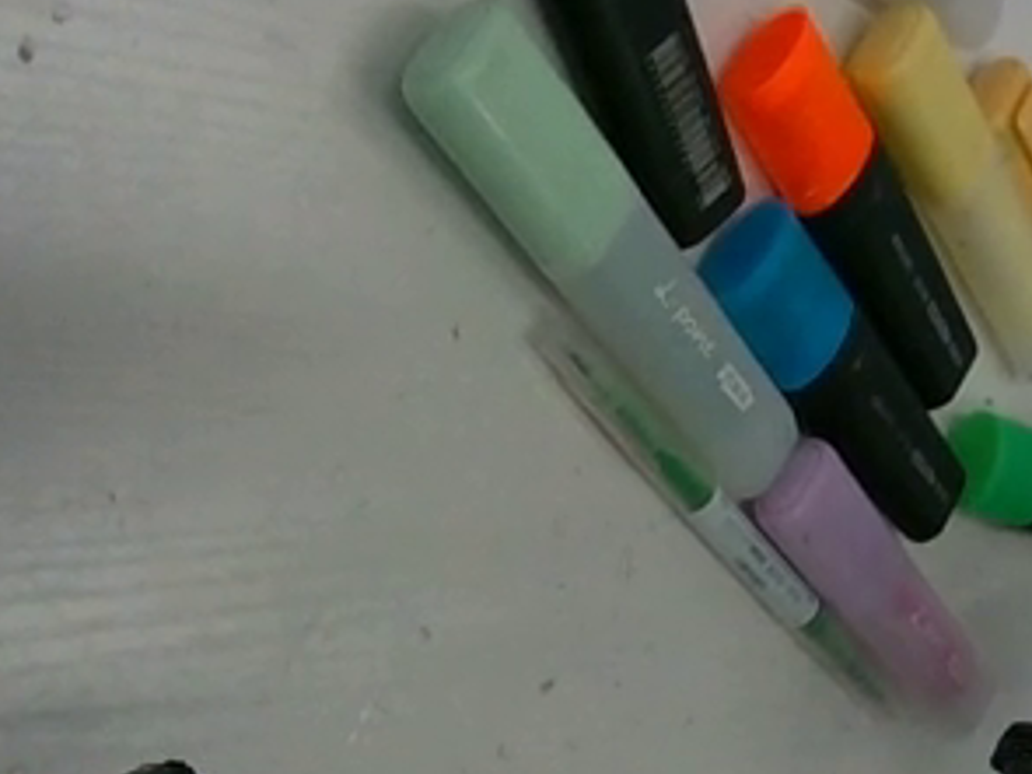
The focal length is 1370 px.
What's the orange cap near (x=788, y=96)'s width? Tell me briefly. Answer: Roughly 2.4 cm.
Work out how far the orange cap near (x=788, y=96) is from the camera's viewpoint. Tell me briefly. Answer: 26.7 cm or so.
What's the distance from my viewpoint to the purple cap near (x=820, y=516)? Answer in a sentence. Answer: It's roughly 29.7 cm from the lens.
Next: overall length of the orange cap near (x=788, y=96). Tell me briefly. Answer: Around 3.7 cm long.
